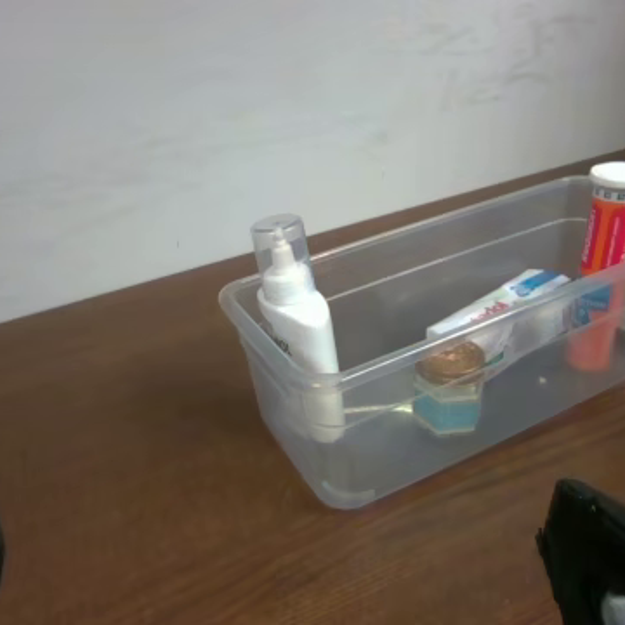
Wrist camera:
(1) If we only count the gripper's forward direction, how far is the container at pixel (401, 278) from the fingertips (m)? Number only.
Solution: 0.311
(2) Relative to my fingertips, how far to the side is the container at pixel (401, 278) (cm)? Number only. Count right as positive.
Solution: 9.1
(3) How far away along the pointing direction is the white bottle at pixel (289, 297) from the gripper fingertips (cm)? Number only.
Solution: 21.9
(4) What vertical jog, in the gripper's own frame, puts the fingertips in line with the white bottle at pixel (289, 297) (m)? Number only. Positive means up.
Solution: -0.060
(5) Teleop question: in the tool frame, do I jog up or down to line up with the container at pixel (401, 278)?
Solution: down
